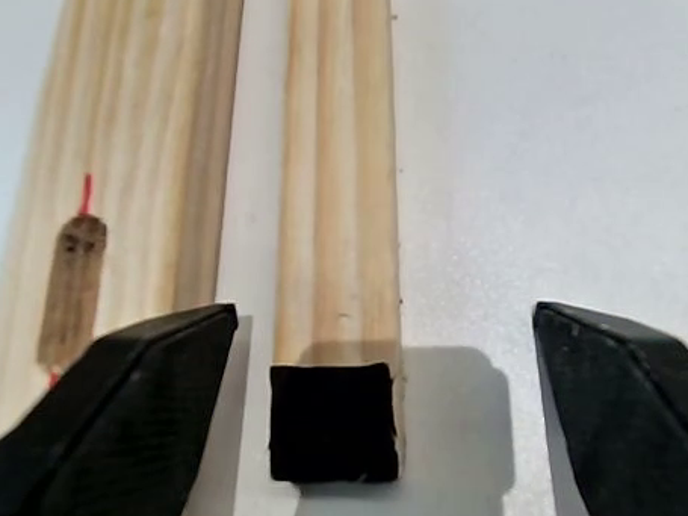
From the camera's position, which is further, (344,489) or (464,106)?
(464,106)

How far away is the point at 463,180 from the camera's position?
116 millimetres

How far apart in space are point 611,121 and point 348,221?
0.232ft

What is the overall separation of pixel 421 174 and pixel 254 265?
5.0 cm

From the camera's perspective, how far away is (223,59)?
136 mm

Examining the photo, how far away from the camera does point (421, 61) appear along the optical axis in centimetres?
12.9

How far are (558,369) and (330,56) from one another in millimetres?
93

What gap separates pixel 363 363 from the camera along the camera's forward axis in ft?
0.317

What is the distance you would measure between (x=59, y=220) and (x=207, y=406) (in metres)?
0.062

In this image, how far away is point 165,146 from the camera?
4.66 inches

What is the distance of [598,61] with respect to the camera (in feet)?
0.387

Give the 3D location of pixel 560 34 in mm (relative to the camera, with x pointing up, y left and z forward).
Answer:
(60, -58, 123)

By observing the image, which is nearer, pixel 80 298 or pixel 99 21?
pixel 80 298

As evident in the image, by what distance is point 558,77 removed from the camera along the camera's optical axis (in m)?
0.119

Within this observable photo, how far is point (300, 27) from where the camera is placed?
0.126 meters

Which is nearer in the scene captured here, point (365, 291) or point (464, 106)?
point (365, 291)

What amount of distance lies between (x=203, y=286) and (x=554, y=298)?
8.6cm

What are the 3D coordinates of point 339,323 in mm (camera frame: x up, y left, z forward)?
(-14, 1, 101)

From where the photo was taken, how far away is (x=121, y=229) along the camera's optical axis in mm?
114

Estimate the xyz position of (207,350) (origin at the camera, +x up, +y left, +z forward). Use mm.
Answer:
(-19, 27, 93)
